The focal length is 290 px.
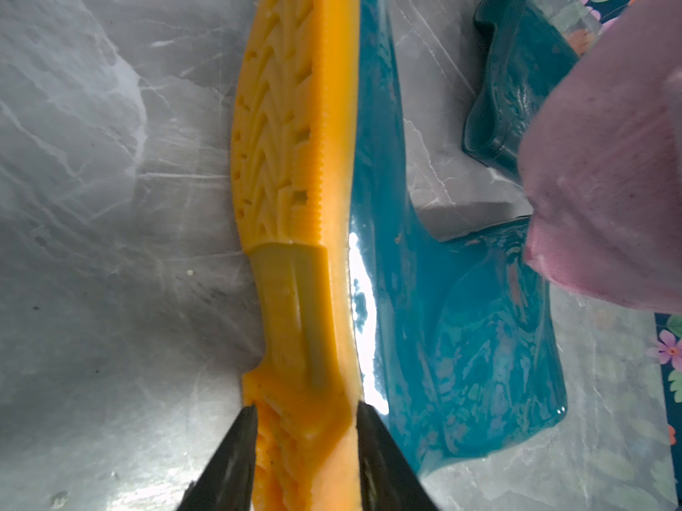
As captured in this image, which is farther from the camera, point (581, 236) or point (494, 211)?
point (494, 211)

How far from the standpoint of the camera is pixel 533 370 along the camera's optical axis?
245mm

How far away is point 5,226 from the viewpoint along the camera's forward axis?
0.323 feet

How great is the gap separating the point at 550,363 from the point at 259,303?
0.853 ft

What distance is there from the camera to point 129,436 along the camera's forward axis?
0.374 feet

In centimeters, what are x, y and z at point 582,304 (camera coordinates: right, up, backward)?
(27.8, -5.3, -35.8)

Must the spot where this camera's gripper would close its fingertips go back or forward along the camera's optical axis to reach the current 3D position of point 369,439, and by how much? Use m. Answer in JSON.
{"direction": "back", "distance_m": 0.017}

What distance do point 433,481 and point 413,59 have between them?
0.300m

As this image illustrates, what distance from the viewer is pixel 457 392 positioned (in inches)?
7.70

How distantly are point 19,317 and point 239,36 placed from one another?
6.51 inches

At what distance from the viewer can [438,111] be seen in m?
0.251

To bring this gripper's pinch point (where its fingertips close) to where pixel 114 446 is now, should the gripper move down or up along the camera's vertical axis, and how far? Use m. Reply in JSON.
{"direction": "down", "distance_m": 0.025}

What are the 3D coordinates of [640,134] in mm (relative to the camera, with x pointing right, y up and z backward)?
(131, 50, -139)

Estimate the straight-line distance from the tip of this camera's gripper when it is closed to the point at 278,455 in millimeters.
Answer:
27

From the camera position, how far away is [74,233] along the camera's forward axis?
0.110 m

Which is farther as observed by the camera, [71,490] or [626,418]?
[626,418]

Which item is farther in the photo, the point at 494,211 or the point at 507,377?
the point at 494,211

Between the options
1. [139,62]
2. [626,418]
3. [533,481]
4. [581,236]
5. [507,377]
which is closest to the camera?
[139,62]

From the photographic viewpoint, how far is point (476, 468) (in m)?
0.230

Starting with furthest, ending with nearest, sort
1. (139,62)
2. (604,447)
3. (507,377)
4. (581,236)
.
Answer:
(604,447) → (507,377) → (581,236) → (139,62)

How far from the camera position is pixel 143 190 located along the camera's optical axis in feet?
0.412

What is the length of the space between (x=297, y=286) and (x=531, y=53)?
32.0 cm

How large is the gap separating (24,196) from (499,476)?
34.8cm

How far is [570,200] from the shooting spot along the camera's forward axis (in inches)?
6.73

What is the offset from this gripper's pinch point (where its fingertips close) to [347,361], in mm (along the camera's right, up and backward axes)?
(11, 16, -3)

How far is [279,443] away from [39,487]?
0.303ft

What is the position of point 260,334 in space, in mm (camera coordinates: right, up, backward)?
(-44, -40, -149)
